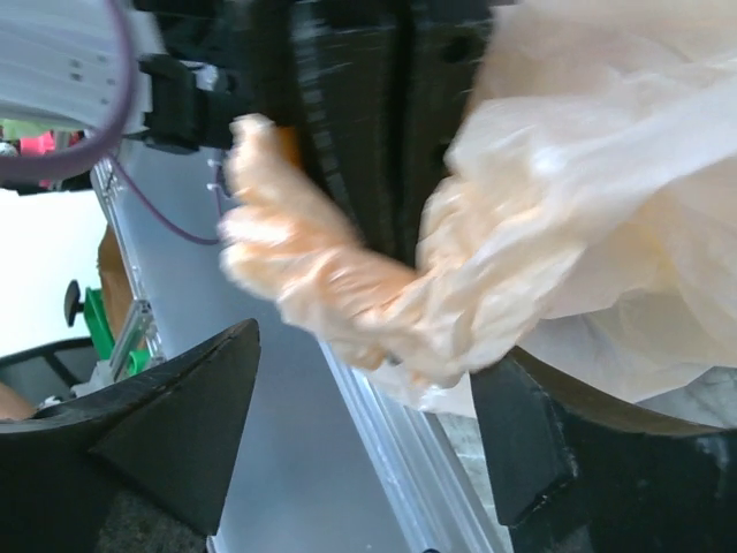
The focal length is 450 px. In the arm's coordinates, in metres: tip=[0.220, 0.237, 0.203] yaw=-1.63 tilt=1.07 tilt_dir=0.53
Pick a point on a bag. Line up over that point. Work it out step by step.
Bag: pixel (346, 288)
Spot straight below the gripper: (588, 290)
Error right in the picture ≈ 0.012 m (as if seen from straight overhead; perspective puts the point's pixel left of the landing spot)
Error up in the picture ≈ 0.016 m
Picture right, in the arm's axes = (cos(yaw), sin(yaw)) = (cos(-1.63), sin(-1.63)) = (-0.059, -0.998)
Picture up, in the arm's axes = (-sin(yaw), cos(yaw)) = (0.998, -0.059)
Move = error right · picture right + error up · picture up = 0.012 · (-0.059, -0.998) + 0.016 · (0.998, -0.059) = (0.015, -0.013) m
Target = tip + move = (0.220, 0.237) + (0.015, -0.013) = (0.235, 0.224) m
Distance to move = √(0.015² + (-0.013)²) = 0.01985 m
Lined up already (within 0.02 m)? 0.01985 < 0.02, so yes
